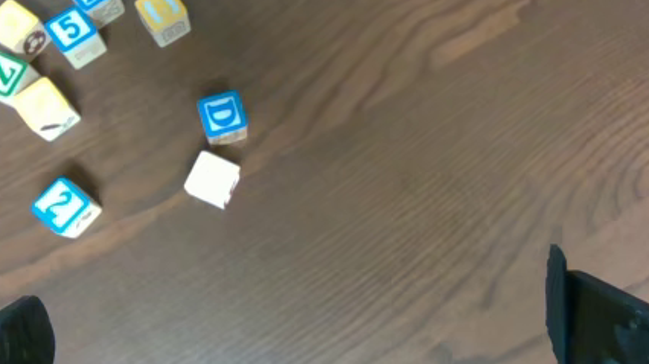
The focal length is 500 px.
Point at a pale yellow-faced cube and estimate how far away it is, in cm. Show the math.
Location: (163, 15)
Endpoints: (146, 27), (182, 3)
Span in pixels = sqrt((182 - 146)**2 + (27 - 3)**2) = 43 px
Real span ~ 3.4 cm
Distance from the camera = focal length * real span / span in pixels = 500 * 3.4 / 43 = 39.5 cm
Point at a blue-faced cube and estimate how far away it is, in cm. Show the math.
Location: (66, 207)
Endpoints: (44, 191), (86, 227)
Span in pixels = sqrt((86 - 44)**2 + (227 - 191)**2) = 55 px
Real span ~ 3.9 cm
Distance from the camera = focal length * real span / span in pixels = 500 * 3.9 / 55 = 35.5 cm
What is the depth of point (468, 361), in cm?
36.5
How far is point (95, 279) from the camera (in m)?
0.36
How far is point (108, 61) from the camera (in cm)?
41.0
